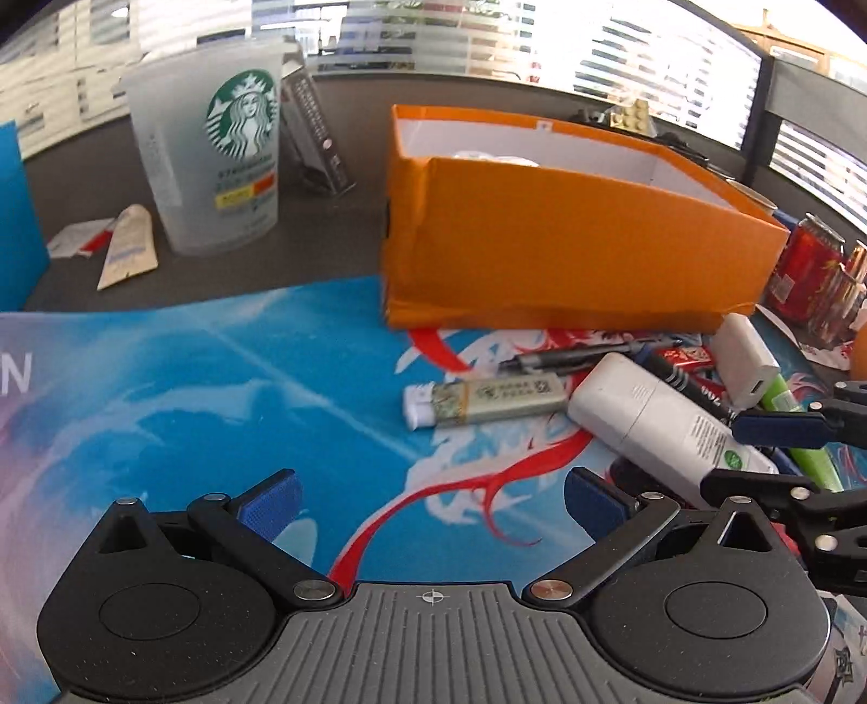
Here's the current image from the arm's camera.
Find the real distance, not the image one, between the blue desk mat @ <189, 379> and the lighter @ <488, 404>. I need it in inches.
Roughly 6.4 inches

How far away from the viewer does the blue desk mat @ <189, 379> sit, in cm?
Roughly 19.7 centimetres

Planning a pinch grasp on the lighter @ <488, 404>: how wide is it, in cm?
Roughly 2.4 centimetres

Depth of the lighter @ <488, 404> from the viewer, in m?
Roughly 0.191 metres

